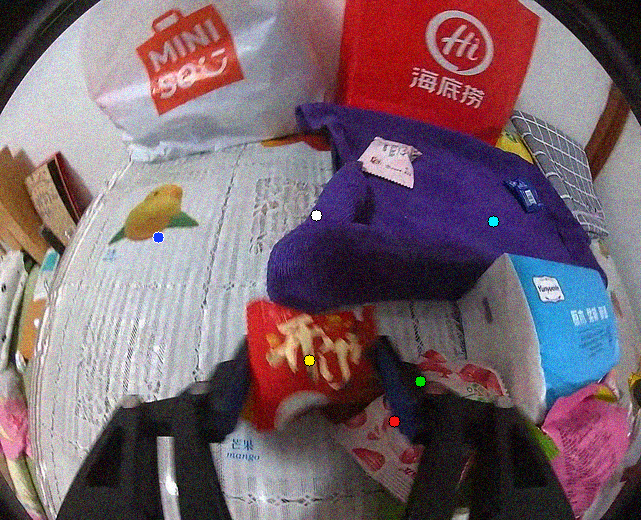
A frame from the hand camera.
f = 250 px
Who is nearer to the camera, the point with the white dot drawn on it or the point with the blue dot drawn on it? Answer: point with the white dot drawn on it
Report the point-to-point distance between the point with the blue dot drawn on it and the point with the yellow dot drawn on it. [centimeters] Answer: 14.5
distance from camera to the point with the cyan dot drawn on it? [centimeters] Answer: 19.1
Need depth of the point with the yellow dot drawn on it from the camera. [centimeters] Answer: 9.5
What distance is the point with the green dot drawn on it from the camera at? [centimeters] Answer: 7.7
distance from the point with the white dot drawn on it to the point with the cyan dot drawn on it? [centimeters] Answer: 18.5
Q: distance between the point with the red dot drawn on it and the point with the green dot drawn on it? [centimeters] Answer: 2.0
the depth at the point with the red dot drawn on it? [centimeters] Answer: 8.0
